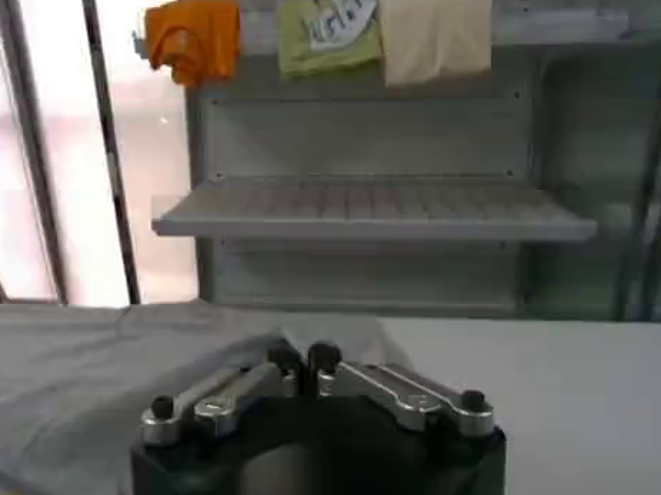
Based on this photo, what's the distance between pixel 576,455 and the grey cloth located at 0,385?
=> 41.6 cm
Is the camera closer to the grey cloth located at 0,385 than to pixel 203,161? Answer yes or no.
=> yes
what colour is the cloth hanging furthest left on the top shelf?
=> it's orange.
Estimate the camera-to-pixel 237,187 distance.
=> 122.9 cm
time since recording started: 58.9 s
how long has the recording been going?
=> it's been going for 58.9 seconds.
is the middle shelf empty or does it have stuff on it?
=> it's empty
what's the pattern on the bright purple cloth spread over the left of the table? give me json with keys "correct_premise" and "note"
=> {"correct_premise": false, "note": "the cloth on the left of the table is grey, not bright purple, and it looks plain"}
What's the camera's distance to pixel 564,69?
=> 117.5 cm
